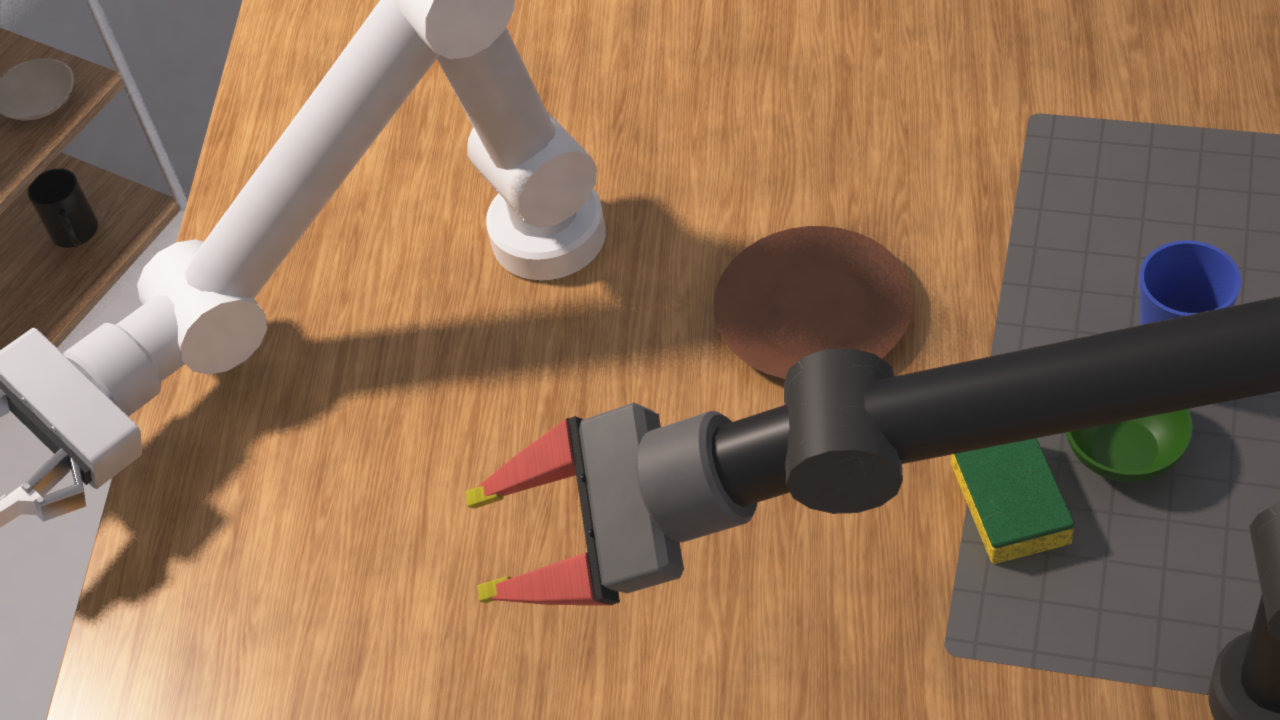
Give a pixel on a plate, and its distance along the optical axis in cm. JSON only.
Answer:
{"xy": [811, 297], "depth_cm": 158.4}

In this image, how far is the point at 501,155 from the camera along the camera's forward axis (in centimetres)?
153.4

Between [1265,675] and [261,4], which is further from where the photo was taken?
[261,4]

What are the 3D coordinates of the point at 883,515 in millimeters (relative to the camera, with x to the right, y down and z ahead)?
(182, 116, 1455)

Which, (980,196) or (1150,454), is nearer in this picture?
(1150,454)

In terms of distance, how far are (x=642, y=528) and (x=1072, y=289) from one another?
0.584 metres

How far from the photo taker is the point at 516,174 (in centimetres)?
154.3

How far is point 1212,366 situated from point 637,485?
33.0 cm

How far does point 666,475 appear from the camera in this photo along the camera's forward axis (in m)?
1.097

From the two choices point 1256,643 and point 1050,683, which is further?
point 1050,683

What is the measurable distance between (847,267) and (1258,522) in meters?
0.482

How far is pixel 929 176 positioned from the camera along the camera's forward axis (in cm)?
165.5

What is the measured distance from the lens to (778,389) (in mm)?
1537

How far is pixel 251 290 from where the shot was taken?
1529 millimetres

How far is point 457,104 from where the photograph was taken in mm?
1772

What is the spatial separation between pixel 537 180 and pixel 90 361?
37.1 cm

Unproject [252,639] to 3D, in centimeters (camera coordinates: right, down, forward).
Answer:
(-28.9, 20.9, 145.1)

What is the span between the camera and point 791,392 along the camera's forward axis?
1085 mm
